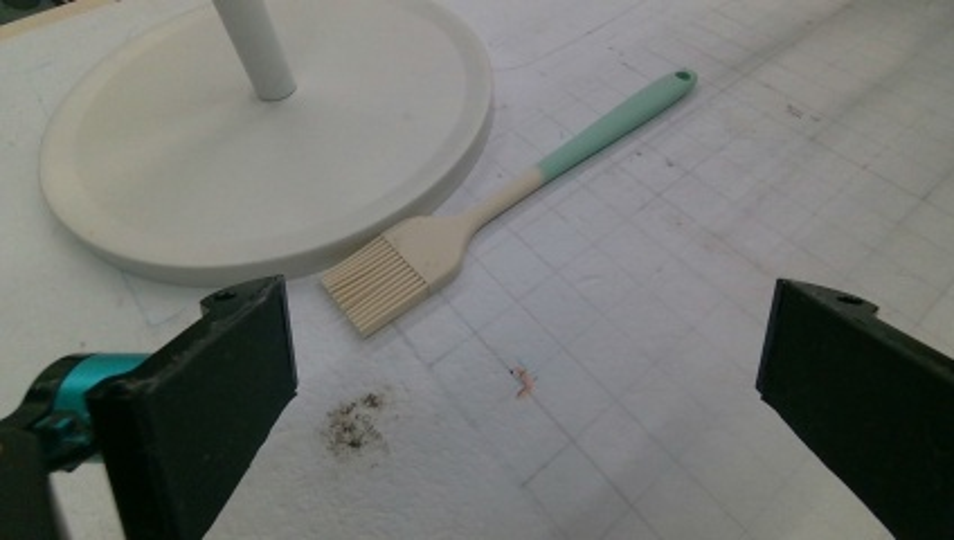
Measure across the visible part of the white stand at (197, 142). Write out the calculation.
Actual span: about 20.0 cm
Edges: (43, 142), (482, 142)
Apparent span = 482 - 43 = 439 px
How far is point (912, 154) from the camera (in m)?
0.210
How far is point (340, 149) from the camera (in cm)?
20.9
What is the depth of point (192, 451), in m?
0.061
